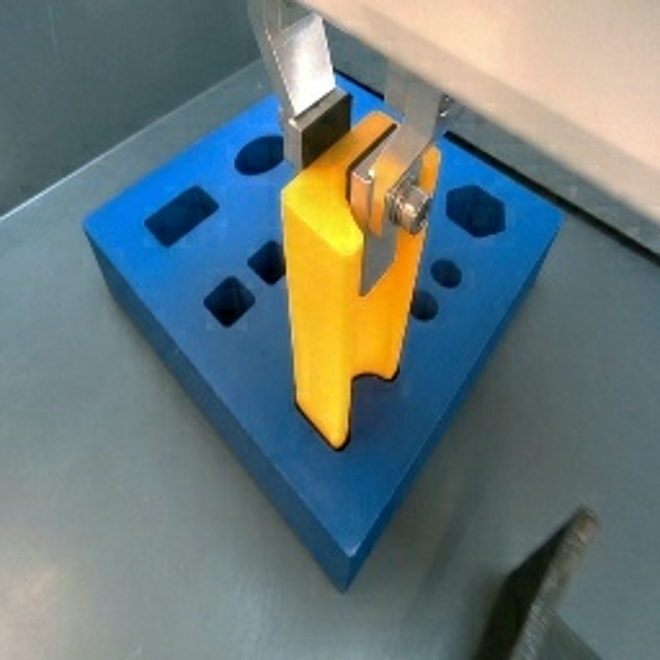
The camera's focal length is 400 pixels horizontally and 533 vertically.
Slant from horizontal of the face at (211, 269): 1 degree
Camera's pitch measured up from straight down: 39 degrees
